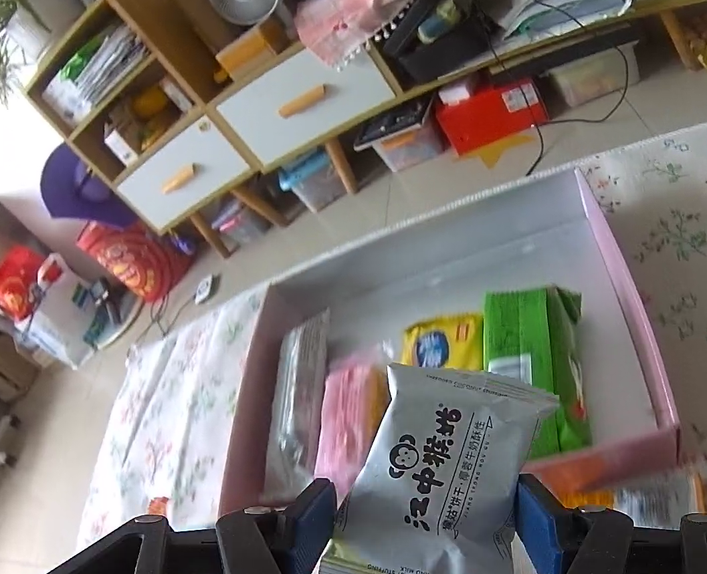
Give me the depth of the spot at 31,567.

roughly 115.1 centimetres

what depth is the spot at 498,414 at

roughly 12.9 centimetres

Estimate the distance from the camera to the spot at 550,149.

roughly 93.2 centimetres

